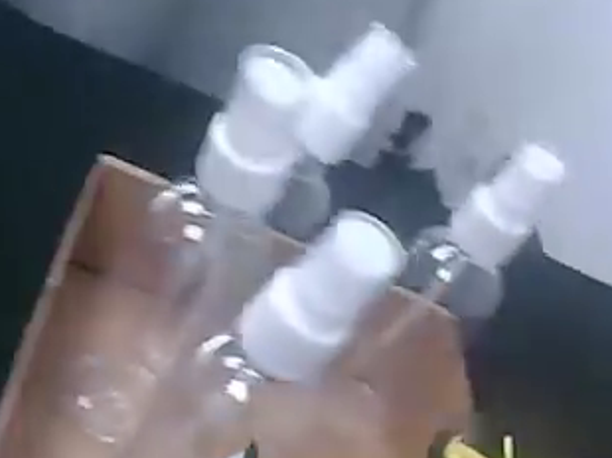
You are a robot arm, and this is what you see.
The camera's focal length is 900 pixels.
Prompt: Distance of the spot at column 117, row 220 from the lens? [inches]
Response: 13.8 inches

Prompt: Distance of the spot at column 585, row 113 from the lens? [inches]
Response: 27.3 inches

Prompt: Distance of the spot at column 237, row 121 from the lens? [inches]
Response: 9.6 inches

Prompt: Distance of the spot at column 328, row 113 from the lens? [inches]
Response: 11.4 inches

